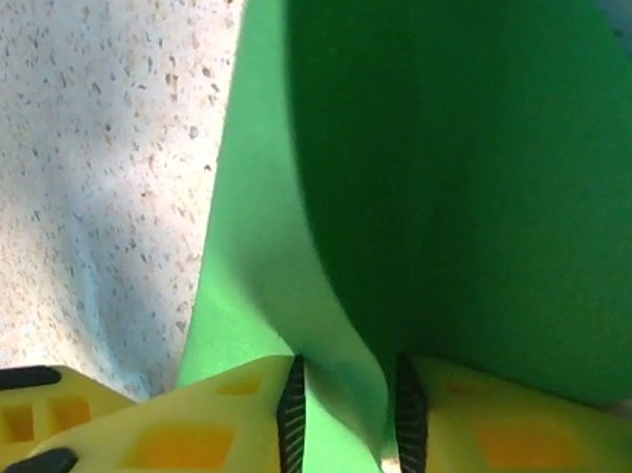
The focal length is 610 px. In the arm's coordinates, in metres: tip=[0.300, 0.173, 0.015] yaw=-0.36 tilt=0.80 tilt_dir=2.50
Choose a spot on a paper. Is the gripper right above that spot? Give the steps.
Paper: pixel (464, 170)
Going straight down, the gripper lands at: (358, 380)
Offset right in the picture ~ 0.015 m
Offset up in the picture ~ 0.036 m
Picture right, in the arm's axes = (cos(yaw), sin(yaw)) = (cos(-0.36), sin(-0.36)) = (0.936, -0.352)
Picture up, in the arm's axes = (-sin(yaw), cos(yaw)) = (0.352, 0.936)
Move = offset right * picture right + offset up * picture up = 0.015 * (0.936, -0.352) + 0.036 * (0.352, 0.936) = (0.027, 0.028) m
New position = tip + move = (0.300, 0.173) + (0.027, 0.028) = (0.327, 0.201) m
Distance to move = sqrt(0.027**2 + 0.028**2) = 0.039 m
Lined up (within 0.02 m)? 0.039 >= 0.02, so no
